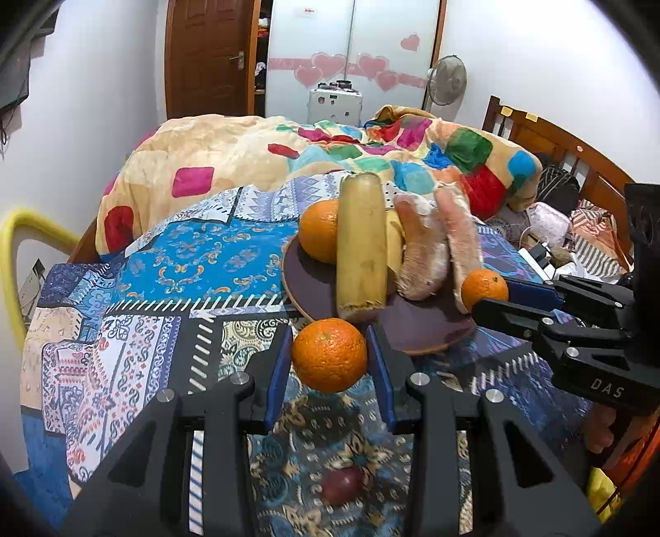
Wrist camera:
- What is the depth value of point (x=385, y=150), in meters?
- Maybe 0.68 meters.
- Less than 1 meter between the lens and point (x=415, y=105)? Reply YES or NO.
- NO
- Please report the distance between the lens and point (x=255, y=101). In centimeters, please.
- 160 centimeters, roughly.
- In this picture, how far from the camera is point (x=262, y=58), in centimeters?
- 137 centimeters.
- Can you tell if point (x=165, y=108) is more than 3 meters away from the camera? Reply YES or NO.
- NO
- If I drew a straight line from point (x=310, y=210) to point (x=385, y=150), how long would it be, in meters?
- I get 0.57 meters.
